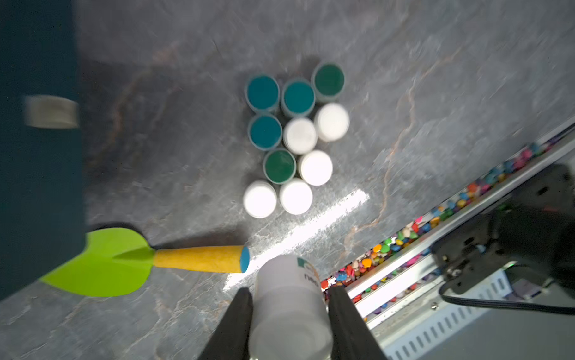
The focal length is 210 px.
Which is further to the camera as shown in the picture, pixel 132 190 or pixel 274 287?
pixel 132 190

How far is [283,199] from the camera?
0.216 meters

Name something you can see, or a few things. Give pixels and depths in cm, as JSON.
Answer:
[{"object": "foam dart", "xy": [197, 258], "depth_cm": 21.8}, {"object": "clustered cans", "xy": [295, 138], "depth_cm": 21.0}, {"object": "white can", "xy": [289, 319], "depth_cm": 6.4}, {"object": "table", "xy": [440, 89], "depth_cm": 25.0}]

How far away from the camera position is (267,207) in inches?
8.37

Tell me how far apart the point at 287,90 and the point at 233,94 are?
0.065 metres

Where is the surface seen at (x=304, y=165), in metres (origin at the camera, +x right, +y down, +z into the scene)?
(0.017, -0.013, 0.213)

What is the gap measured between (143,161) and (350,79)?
0.244m

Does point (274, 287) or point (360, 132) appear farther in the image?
point (360, 132)

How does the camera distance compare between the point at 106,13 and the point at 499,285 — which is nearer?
the point at 106,13

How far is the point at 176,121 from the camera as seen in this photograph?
8.95 inches

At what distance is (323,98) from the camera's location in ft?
0.704

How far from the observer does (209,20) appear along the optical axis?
219 millimetres

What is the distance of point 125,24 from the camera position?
21.2 cm

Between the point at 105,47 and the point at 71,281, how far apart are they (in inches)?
9.15

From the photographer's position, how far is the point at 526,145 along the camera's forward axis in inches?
10.66

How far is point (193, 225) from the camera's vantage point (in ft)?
0.792

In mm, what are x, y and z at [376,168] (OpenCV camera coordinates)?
(106, -13, 254)

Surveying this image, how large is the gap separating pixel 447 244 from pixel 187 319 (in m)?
0.326
